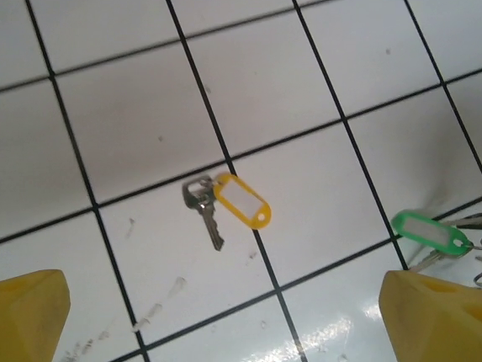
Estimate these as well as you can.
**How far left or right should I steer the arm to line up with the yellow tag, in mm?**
right by 8 millimetres

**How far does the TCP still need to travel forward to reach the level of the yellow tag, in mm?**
140 millimetres

